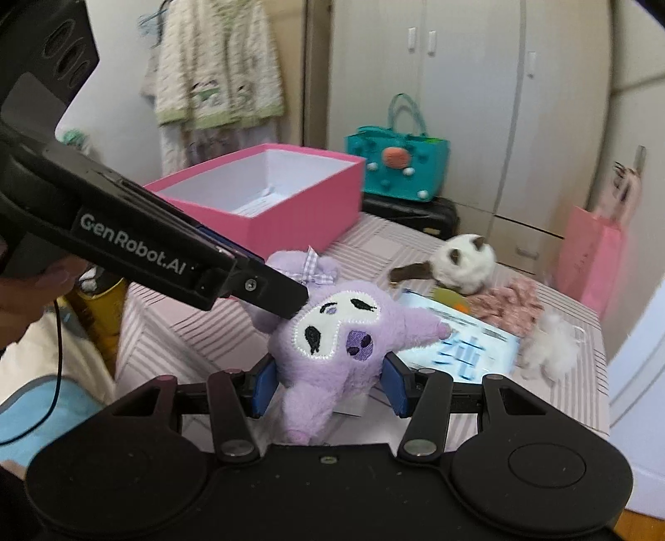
Estimate depth: pixel (243, 91). A rough figure will do.

1061 millimetres or so.

Estimate depth: pixel (550, 150). A rough figure will do.

795 millimetres or so.

Estimate depth: pixel (209, 200). A rough figure will do.

461 millimetres or so.

Estimate depth: pixel (354, 408). A rough figure will do.

234 millimetres or so.

Estimate depth: pixel (368, 433). A rough figure will do.

224 millimetres or so.

Estimate depth: pixel (363, 114). A rough figure will do.

1041 millimetres or so.

